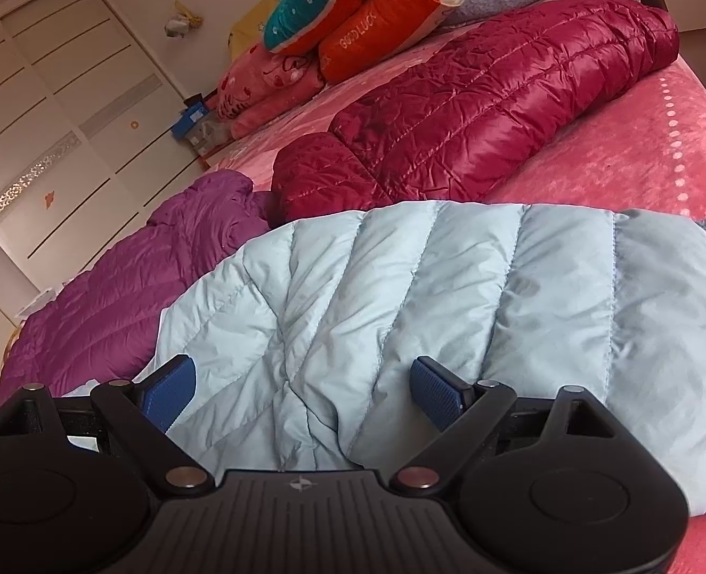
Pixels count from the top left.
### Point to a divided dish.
No divided dish in view, so I can't say.

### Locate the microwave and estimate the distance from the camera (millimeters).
This photo doesn't show any microwave.

### Where in the image do you see a white wardrobe, and how far from the camera (in millimeters)?
(34, 115), 1549 millimetres

### Where in the image can you see the light blue puffer jacket?
(487, 291)

### Find the dark red jacket. Give the pixel, then the depth in millimeters.
(476, 110), 253 millimetres

